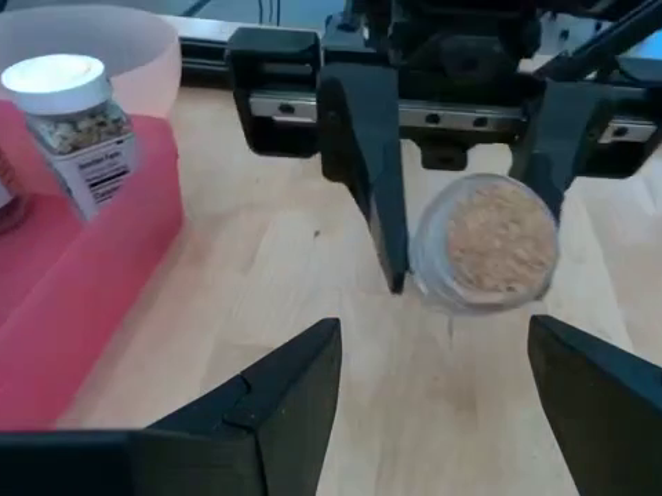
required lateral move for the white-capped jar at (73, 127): Left
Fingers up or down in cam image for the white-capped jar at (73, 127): Up
